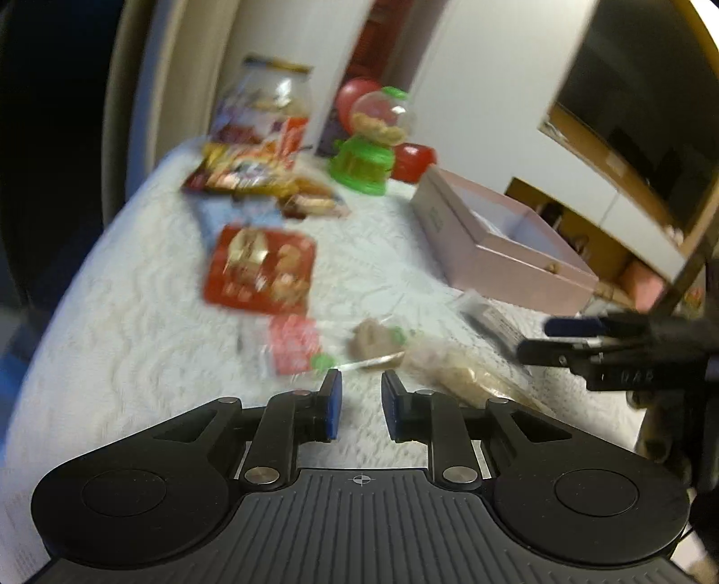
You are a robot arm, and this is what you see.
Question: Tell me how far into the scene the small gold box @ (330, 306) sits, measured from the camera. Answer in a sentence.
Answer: I don't see any small gold box in this image.

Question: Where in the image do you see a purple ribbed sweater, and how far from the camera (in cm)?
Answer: I can't see the purple ribbed sweater here.

Question: Tell me if the red packet @ (260, 269) is beyond 9.1 cm from the camera. Answer yes or no.
Answer: yes

